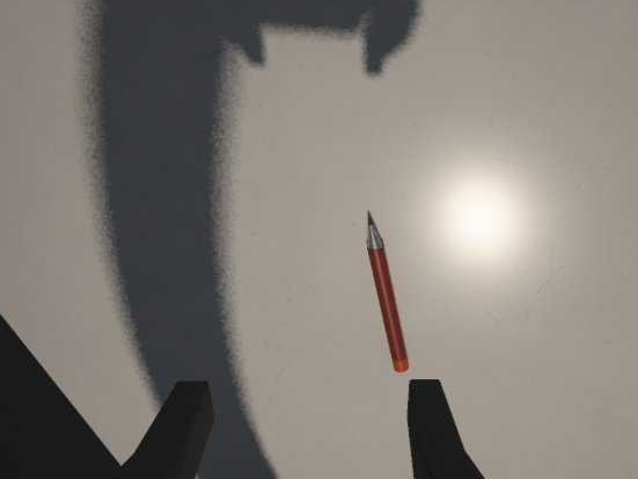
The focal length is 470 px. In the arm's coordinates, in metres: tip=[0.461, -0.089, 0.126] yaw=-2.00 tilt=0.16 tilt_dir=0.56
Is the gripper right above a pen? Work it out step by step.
Pen: pixel (387, 299)
Where the gripper would land: (375, 189)
Error right in the image ≈ 0.008 m
Error up in the image ≈ -0.059 m
Image right, in the arm's axes = (cos(yaw), sin(yaw)) = (cos(-2.00), sin(-2.00)) = (-0.416, -0.909)
Image up, in the arm's axes = (-sin(yaw), cos(yaw)) = (0.909, -0.416)
Move = error right * image right + error up * image up = 0.008 * (-0.416, -0.909) + (-0.059) * (0.909, -0.416) = (-0.057, 0.017) m
Target = tip + move = (0.461, -0.089) + (-0.057, 0.017) = (0.404, -0.072) m
Distance to move = sqrt((-0.057)^2 + 0.017^2) = 0.059 m
Lined up (within 0.02 m)? 0.059 >= 0.02, so no
